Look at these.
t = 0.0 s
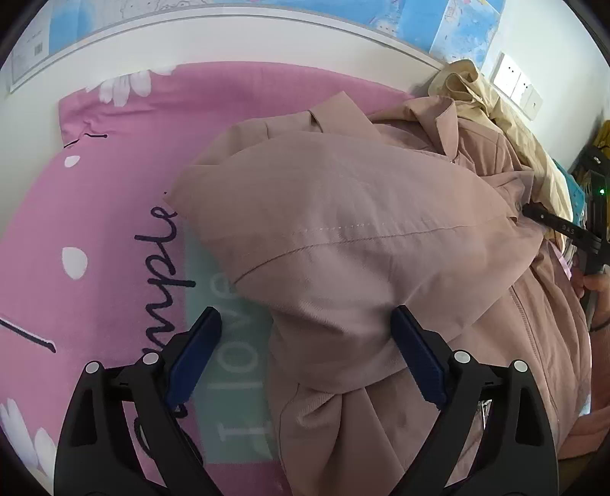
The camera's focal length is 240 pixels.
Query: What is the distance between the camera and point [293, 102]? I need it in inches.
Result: 11.0 inches
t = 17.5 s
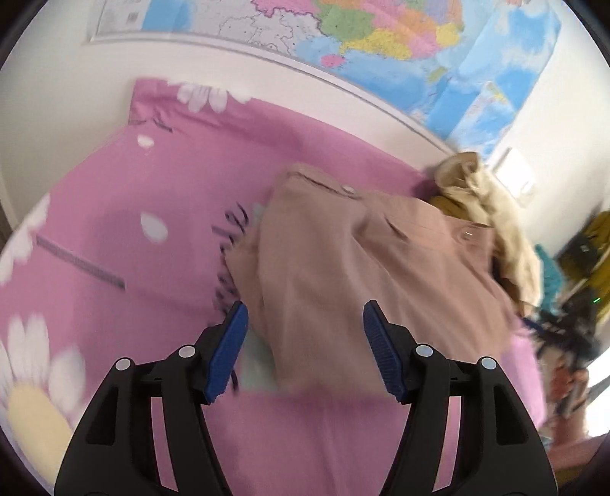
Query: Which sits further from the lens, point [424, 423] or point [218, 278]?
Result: Point [218, 278]
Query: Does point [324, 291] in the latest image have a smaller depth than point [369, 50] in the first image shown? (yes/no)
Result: Yes
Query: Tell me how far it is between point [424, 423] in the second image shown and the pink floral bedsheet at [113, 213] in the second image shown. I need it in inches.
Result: 10.1 inches
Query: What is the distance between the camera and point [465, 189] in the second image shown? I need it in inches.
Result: 14.0 inches
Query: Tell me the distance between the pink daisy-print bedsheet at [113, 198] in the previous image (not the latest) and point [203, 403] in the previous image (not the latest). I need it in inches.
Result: 6.7 inches
